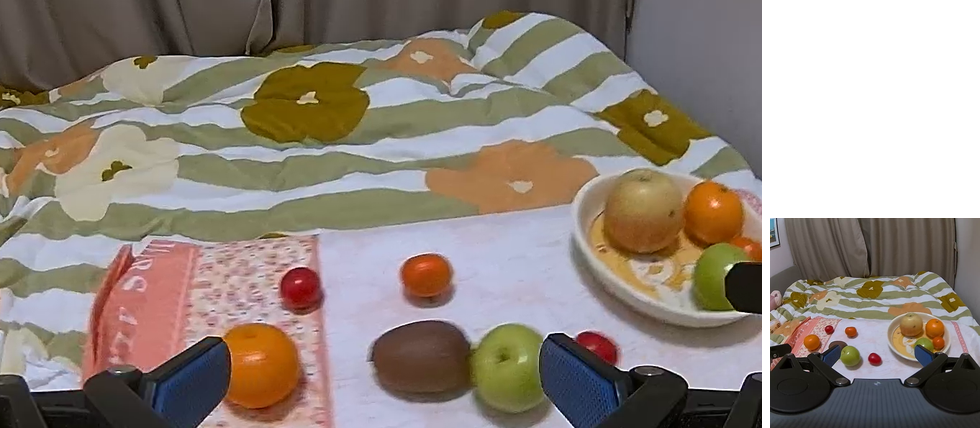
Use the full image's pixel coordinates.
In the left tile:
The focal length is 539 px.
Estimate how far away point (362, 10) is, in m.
1.365
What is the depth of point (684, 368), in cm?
33.0
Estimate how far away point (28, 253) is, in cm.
74.8
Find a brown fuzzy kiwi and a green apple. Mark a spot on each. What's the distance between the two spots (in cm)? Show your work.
Brown fuzzy kiwi: pixel (421, 359), depth ≈ 32.1 cm
Green apple: pixel (510, 366), depth ≈ 29.6 cm
Gap across the image ≈ 5.0 cm
Depth gap = 32.1 - 29.6 = 2.5 cm
Straight-line distance = √(gap across the image² + depth gap²) = √(5.0² + 2.5²) = 5.6 cm
